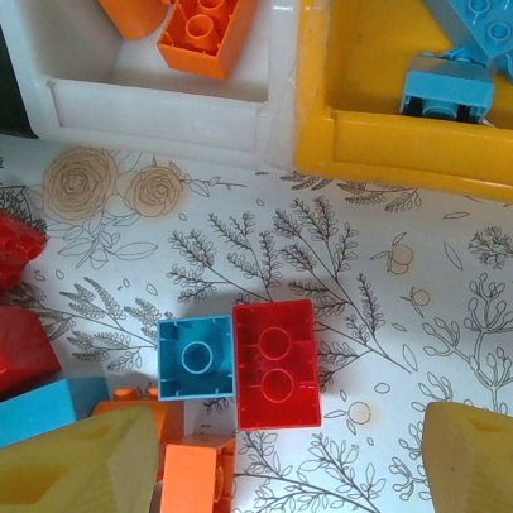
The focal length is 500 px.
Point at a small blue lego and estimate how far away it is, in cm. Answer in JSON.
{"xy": [195, 358], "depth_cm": 19.6}
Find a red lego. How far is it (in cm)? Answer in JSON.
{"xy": [277, 363], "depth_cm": 19.1}
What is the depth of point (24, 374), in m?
0.210
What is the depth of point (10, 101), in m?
0.213
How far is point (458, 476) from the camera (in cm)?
7.7
